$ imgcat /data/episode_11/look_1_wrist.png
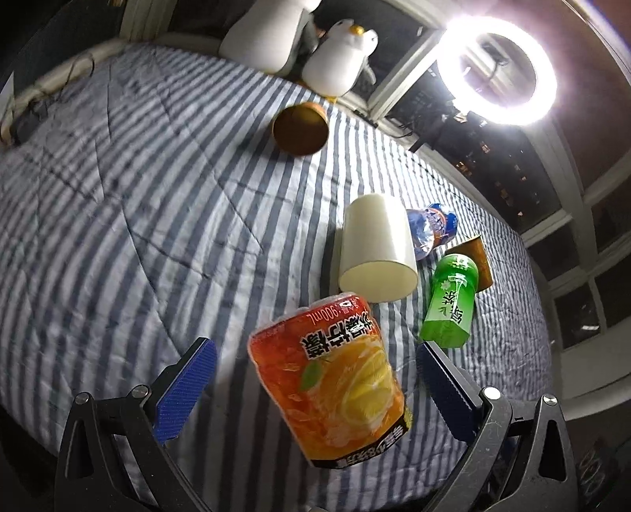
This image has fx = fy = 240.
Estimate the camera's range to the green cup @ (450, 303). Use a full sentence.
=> The green cup @ (450, 303) is at a depth of 24.7 centimeters.
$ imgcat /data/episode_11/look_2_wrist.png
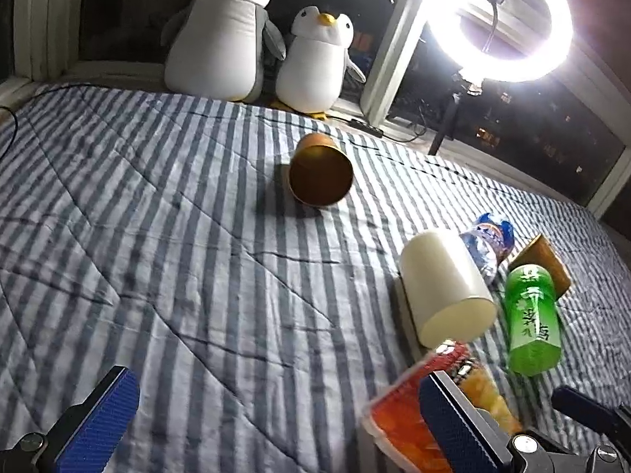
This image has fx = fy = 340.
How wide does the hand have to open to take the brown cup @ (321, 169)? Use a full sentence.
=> A grasp on the brown cup @ (321, 169) requires a jaw opening of about 7.5 centimeters.
